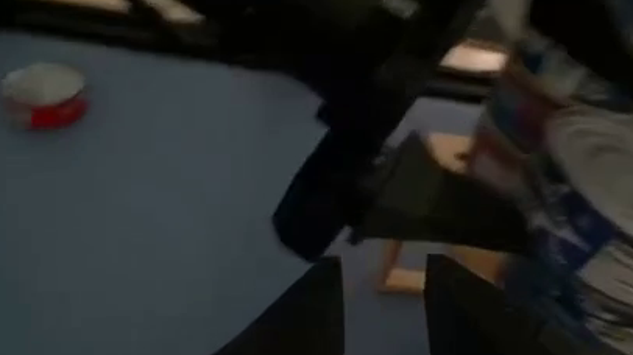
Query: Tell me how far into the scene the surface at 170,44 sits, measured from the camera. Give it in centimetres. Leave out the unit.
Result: 69.5
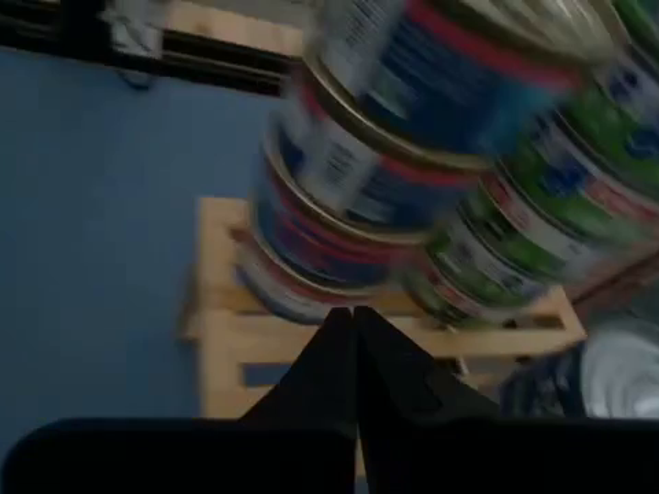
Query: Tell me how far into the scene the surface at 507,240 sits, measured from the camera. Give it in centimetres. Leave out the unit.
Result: 21.2
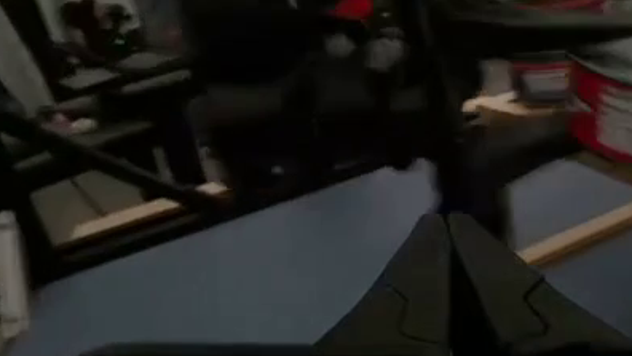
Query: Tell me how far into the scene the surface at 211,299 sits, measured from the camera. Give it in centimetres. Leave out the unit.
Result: 58.2
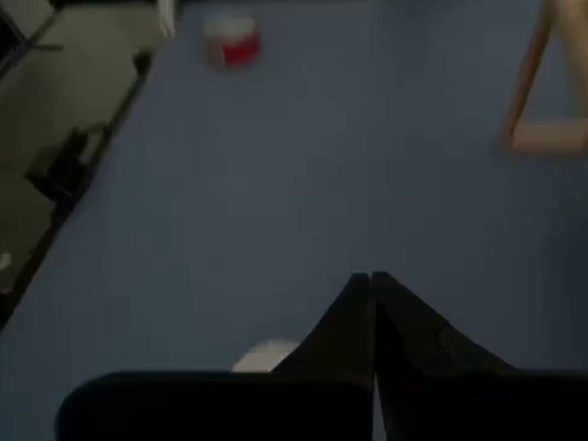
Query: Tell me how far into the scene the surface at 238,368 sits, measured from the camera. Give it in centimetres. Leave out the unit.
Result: 33.8
